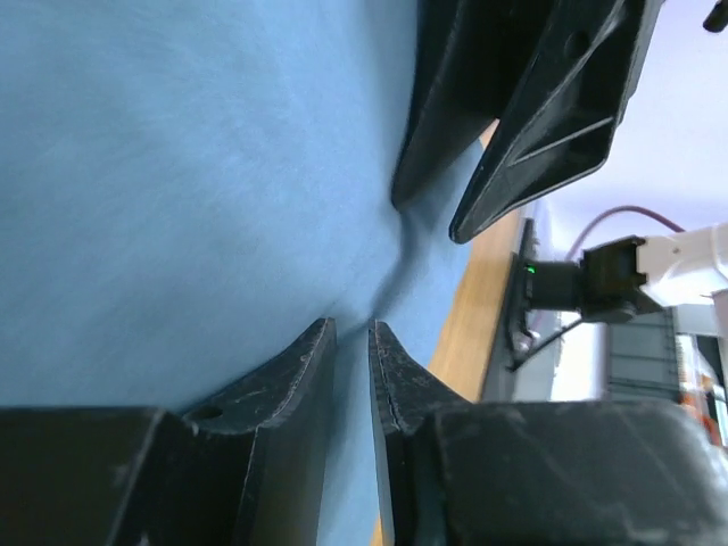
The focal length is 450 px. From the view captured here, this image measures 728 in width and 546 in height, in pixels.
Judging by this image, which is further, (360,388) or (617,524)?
(360,388)

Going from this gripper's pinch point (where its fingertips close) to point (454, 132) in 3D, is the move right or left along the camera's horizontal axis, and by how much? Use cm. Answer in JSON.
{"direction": "right", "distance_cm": 4.4}

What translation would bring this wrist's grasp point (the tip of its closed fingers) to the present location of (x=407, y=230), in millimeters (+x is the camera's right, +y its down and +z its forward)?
(26, -40, 67)

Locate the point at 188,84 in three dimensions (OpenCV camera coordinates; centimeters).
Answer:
(-4.2, -4.6, 10.4)

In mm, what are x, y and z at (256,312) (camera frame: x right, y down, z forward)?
(-32, 9, 128)

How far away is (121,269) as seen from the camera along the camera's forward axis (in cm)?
9.4

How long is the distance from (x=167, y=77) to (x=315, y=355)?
72 millimetres

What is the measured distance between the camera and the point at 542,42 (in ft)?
0.510

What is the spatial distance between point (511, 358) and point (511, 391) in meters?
0.039

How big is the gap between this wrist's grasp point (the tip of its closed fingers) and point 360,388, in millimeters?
39

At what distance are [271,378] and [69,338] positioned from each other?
0.130 feet

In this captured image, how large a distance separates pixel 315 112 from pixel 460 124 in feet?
0.245

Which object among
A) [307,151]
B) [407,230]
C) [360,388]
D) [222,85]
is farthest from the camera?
[407,230]

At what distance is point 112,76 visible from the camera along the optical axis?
8.9cm

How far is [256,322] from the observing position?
129 millimetres

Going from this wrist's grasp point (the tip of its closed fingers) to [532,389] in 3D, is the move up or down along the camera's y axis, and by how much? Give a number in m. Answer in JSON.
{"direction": "down", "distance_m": 0.141}

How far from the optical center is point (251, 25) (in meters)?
0.118

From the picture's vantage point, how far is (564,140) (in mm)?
181

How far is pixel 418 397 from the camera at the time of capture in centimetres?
8.1

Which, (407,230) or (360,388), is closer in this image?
(360,388)

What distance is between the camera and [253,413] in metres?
0.074

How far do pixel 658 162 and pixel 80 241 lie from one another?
826mm

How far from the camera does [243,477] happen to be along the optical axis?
5.3cm

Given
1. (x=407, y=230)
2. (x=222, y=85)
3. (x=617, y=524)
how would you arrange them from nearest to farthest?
(x=617, y=524) < (x=222, y=85) < (x=407, y=230)

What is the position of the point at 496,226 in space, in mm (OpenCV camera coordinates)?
(127, -52, 438)

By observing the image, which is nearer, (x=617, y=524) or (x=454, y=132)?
(x=617, y=524)

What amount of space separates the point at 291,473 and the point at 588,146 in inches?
7.23
